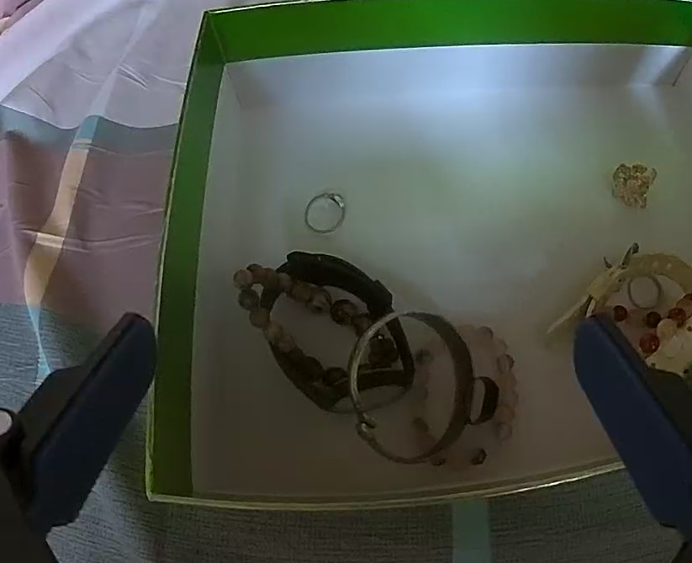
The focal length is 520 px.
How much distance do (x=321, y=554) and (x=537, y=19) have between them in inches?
10.23

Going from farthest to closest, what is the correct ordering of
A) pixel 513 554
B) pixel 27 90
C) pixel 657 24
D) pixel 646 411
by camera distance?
pixel 27 90, pixel 657 24, pixel 513 554, pixel 646 411

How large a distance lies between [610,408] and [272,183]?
7.94 inches

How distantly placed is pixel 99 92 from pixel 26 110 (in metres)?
0.05

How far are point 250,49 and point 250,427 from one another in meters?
0.17

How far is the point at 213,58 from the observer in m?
0.22

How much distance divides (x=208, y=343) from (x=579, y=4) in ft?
0.75

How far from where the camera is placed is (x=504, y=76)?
0.814 ft

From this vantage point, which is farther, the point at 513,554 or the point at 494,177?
the point at 494,177

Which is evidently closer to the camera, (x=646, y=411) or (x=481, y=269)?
(x=646, y=411)

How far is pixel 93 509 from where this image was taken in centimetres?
20.2

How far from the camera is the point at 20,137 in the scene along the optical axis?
267 millimetres

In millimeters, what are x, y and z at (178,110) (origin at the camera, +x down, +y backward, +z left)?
(-96, -278, 98)

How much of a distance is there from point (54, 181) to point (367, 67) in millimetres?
187

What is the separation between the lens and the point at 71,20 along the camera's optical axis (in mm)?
299

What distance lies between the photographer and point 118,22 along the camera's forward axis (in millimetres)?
308

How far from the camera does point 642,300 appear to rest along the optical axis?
0.20 metres

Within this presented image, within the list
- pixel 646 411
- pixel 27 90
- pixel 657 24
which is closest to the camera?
pixel 646 411

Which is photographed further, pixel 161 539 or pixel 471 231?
pixel 471 231

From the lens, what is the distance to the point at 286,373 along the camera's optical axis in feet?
0.68

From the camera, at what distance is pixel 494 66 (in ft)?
0.80

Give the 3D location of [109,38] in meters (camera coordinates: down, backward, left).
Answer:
(-0.159, -0.301, 0.167)

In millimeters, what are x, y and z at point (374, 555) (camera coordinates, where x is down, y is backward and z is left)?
(115, -192, -10)
